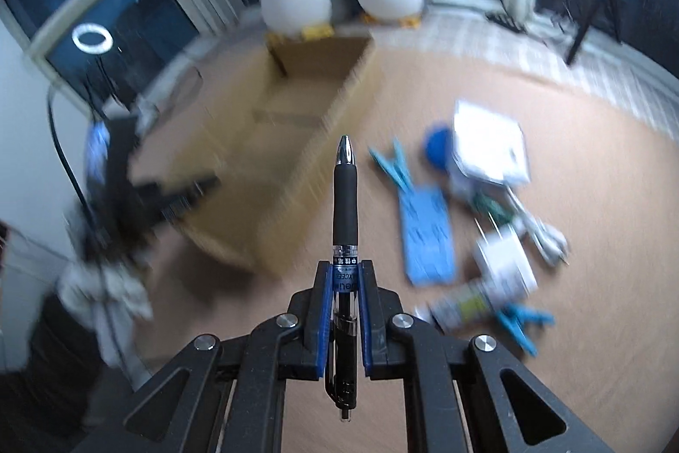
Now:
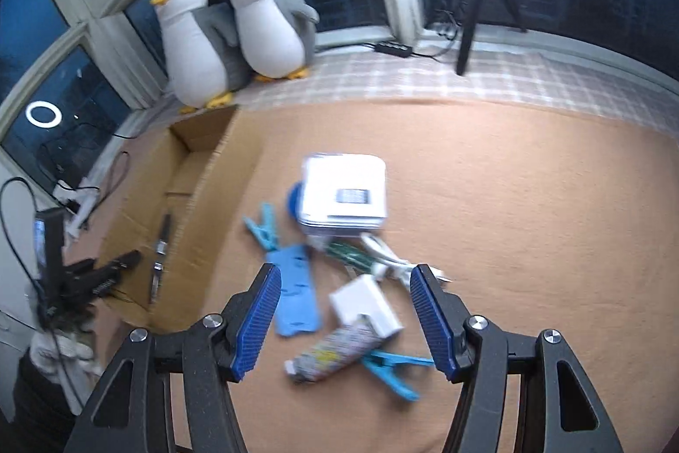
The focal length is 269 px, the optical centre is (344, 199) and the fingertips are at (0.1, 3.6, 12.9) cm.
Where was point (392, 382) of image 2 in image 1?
[517, 335]
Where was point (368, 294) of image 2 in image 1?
[514, 248]
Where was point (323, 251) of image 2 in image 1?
[470, 200]
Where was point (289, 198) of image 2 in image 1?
[425, 141]
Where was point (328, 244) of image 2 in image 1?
[473, 194]
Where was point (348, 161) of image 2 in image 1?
[492, 118]
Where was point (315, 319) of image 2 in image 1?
[451, 265]
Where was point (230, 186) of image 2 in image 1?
[358, 116]
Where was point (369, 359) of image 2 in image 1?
[502, 311]
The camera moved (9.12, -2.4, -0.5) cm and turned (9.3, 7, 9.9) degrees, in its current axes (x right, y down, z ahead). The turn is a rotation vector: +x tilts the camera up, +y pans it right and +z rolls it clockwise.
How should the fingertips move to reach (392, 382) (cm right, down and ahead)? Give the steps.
In image 1: (517, 335)
Lens distortion: too large to triangulate
Depth ≈ 14.6 cm
Right of the camera ≈ 3.1 cm
Down from the camera ≈ 12.1 cm
From the fingertips = (right, down, depth) − fingertips = (3.1, 12.1, 14.6) − (0.1, 3.6, 12.9) = (3.0, 8.5, 1.7) cm
Between the fingers? no
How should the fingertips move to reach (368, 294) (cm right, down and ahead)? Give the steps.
In image 1: (514, 248)
Lens distortion: too large to triangulate
Depth ≈ 17.7 cm
Right of the camera ≈ 1.6 cm
Down from the camera ≈ 6.5 cm
From the fingertips = (right, down, depth) − fingertips = (1.6, 6.5, 17.7) − (0.1, 3.6, 12.9) = (1.5, 2.9, 4.8) cm
Between the fingers? no
